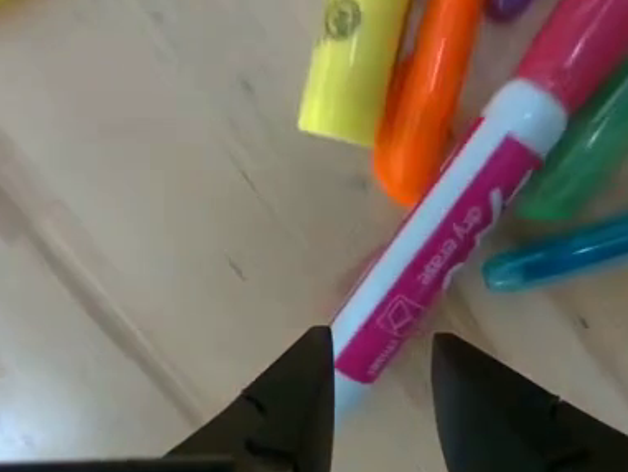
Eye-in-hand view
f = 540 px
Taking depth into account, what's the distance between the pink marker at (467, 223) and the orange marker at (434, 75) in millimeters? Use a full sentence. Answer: The straight-line distance between the pink marker at (467, 223) and the orange marker at (434, 75) is 34 millimetres.
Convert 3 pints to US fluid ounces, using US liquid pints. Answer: 48 US fluid ounces
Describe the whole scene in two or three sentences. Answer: Several colorful markers or marker-like objects lie on a light wooden surface, including yellow, orange, green, blue and pink ones. A pink-and-white dry erase marker runs diagonally through the view, with its lower end between two black gripper fingers.
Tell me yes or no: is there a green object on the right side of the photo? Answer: Yes, there is a green object on the right side.
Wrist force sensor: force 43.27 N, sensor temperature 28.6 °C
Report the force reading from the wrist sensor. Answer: The wrist sensor reads a force of 43.27 N.
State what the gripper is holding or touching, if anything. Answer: No clear grip; a pink-and-white marker is between its fingers
